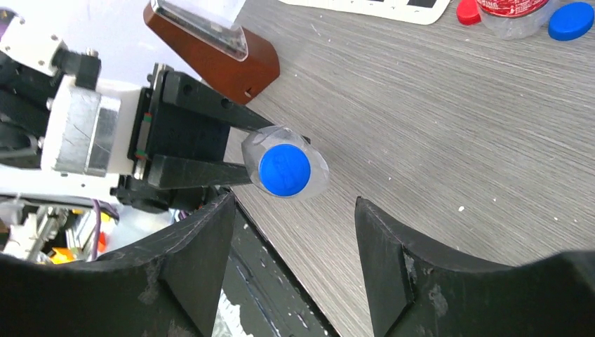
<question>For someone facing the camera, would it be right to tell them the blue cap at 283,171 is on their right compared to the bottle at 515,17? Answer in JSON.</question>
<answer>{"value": "yes"}</answer>
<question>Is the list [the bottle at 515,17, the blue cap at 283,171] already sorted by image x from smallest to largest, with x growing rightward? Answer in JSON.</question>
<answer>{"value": "no"}</answer>
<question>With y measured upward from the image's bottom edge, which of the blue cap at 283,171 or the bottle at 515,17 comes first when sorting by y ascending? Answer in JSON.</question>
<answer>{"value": "the blue cap"}</answer>
